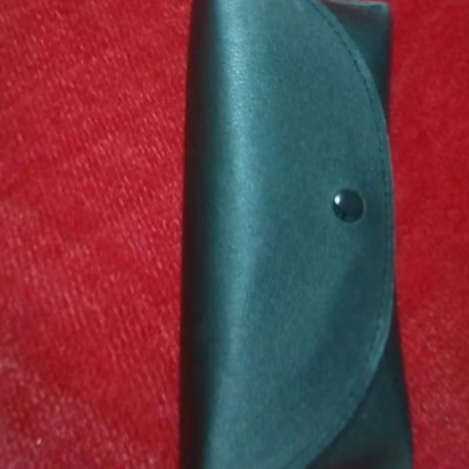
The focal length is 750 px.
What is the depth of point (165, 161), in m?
0.26
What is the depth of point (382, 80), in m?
0.25
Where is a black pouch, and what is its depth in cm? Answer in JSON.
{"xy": [293, 381], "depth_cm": 20.8}
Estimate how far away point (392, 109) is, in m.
0.27
